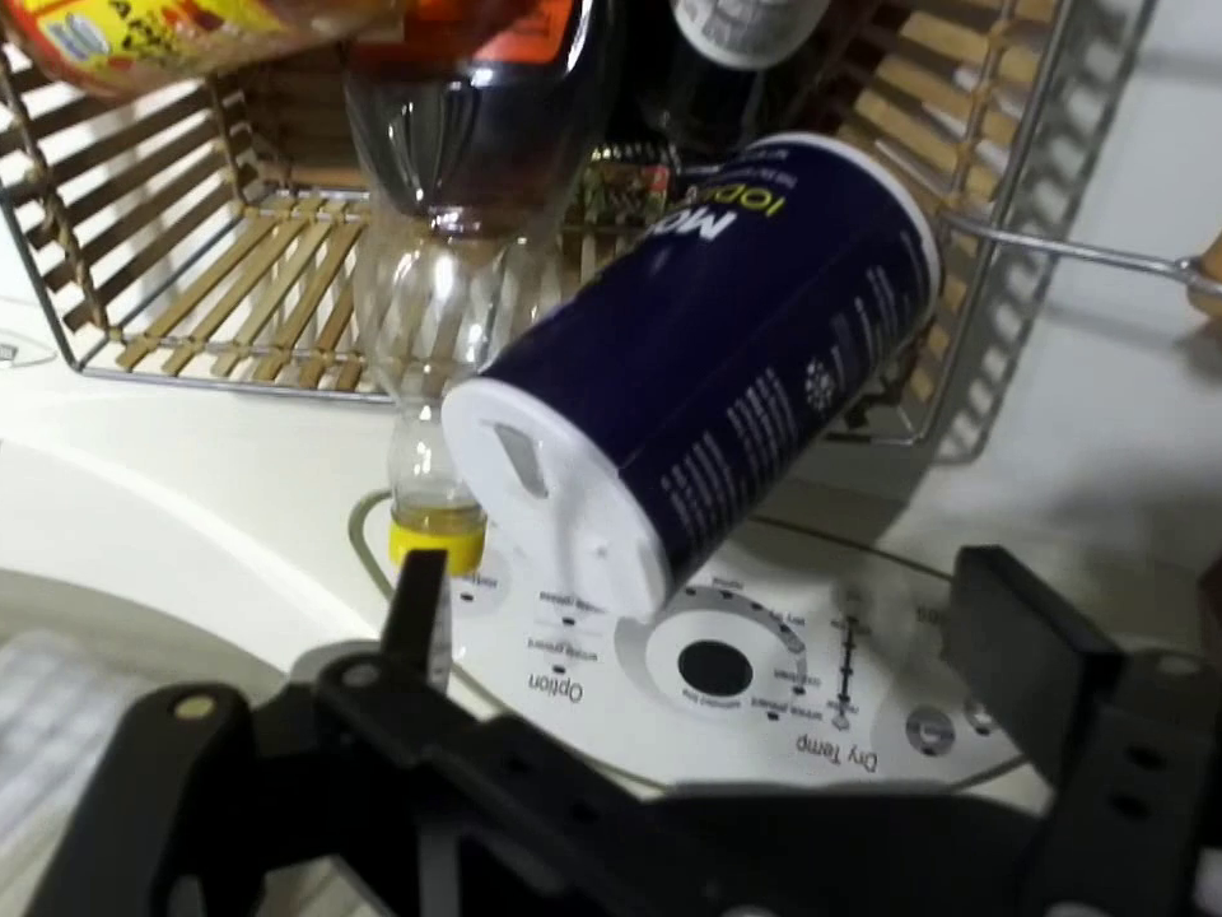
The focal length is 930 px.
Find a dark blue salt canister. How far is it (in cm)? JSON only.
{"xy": [628, 431], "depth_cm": 23.9}
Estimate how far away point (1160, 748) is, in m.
0.093
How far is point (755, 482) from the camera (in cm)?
26.2
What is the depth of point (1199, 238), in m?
0.352
